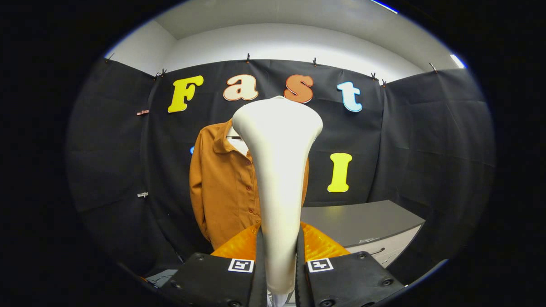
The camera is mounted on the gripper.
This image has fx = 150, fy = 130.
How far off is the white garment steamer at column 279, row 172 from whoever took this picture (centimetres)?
11.3 cm.
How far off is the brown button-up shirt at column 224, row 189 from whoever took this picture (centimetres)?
51.0 cm.
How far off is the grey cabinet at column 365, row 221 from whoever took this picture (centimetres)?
43.2 cm.
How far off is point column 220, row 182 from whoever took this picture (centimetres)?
50.9 cm.
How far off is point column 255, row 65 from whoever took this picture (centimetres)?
93.2 cm.
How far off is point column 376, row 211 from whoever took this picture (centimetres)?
50.1 cm.
